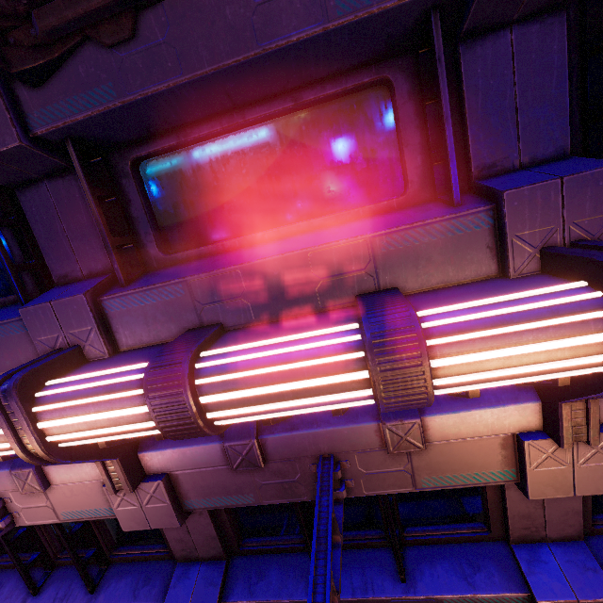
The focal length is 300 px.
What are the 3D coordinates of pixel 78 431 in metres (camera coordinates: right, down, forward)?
(-2.06, 1.20, 2.79)

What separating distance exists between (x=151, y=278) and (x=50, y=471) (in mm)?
3168

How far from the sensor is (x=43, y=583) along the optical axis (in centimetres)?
528

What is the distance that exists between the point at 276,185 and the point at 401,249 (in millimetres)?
1642

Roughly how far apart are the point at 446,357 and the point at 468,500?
3.48m

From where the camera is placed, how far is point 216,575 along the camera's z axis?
462 centimetres

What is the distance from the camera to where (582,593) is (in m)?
3.52

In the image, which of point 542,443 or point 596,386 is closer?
point 596,386

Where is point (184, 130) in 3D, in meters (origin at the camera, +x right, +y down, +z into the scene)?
(-1.28, -1.87, 3.30)

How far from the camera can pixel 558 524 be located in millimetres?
3871

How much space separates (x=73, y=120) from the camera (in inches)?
114

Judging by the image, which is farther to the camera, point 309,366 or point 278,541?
point 278,541

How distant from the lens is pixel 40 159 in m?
3.16

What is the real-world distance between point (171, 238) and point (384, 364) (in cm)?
305

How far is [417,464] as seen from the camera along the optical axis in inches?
134

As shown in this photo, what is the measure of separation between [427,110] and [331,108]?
3.20ft

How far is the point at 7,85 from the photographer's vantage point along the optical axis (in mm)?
2855

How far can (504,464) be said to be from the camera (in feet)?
10.8

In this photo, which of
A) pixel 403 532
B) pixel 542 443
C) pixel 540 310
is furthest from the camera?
pixel 403 532

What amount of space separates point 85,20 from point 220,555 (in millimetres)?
6717

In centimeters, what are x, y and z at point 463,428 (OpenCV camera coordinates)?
(172, 135, 321)

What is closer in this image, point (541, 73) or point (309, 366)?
point (309, 366)

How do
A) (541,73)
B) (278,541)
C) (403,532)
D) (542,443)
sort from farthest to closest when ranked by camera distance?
(278,541), (403,532), (542,443), (541,73)
